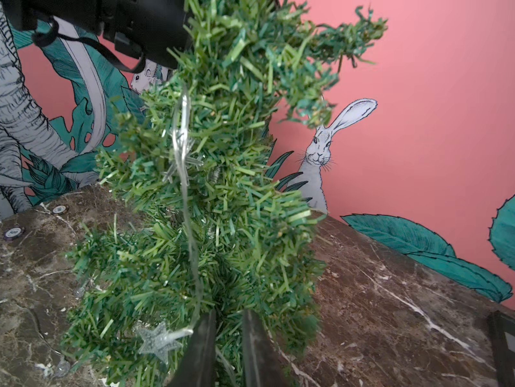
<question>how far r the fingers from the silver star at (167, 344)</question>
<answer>The fingertips are 6.9 cm from the silver star at (167, 344).</answer>
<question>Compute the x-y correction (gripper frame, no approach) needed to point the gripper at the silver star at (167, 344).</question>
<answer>In the gripper frame, pointing the fingers straight at the silver star at (167, 344) calls for a shift of 3.8 cm left and 5.3 cm down.</answer>
